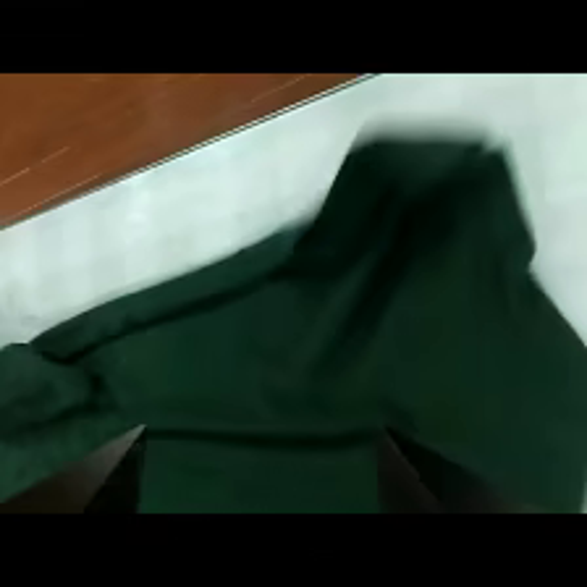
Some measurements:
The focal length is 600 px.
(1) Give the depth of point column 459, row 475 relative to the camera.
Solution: 6.0 inches
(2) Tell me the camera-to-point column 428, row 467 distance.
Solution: 6.3 inches
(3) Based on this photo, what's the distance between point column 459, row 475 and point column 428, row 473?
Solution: 0.3 inches
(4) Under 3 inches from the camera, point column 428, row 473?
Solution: no
